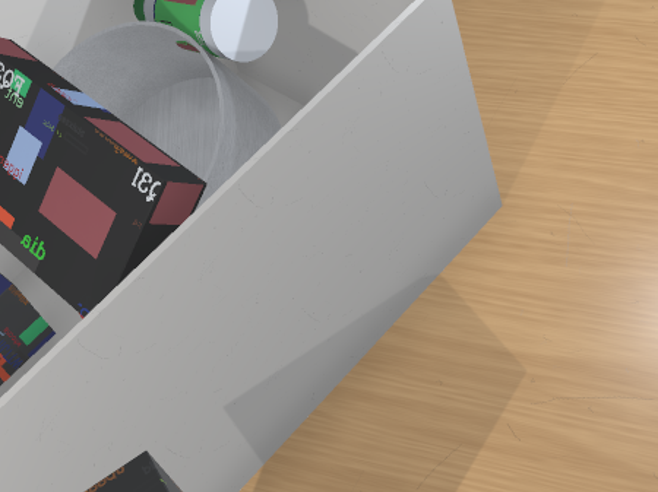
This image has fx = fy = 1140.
<question>Is the point at x=301, y=161 out past 13 in from the camera?
a) No b) Yes</question>
<answer>b</answer>
<question>i need the depth for the bottle @ x=212, y=15
a) 19.4 in b) 71.7 in c) 46.4 in d) 30.0 in</question>
<answer>d</answer>
<question>How far from the camera would you say the box @ x=50, y=171 is?
a) 37.0 in b) 26.2 in</question>
<answer>b</answer>
<question>What's the z-distance of the point at x=174, y=137 from the camera?
a) 24.0 in b) 11.3 in c) 34.9 in d) 16.5 in</question>
<answer>c</answer>
<question>is the point at x=287, y=424 further away than 20 in from cam
a) Yes b) No</question>
<answer>a</answer>
<question>Estimate depth: the point at x=231, y=301.
a) 26.5 in b) 77.2 in c) 45.2 in d) 15.5 in</question>
<answer>a</answer>
<question>Check if the point at x=442, y=286 is closer to camera than the point at x=639, y=463.
a) Yes b) No</question>
<answer>b</answer>
<question>Can you tell how far the point at x=373, y=289 is from the camera?
a) 13.5 in b) 46.0 in c) 30.6 in d) 20.3 in</question>
<answer>c</answer>
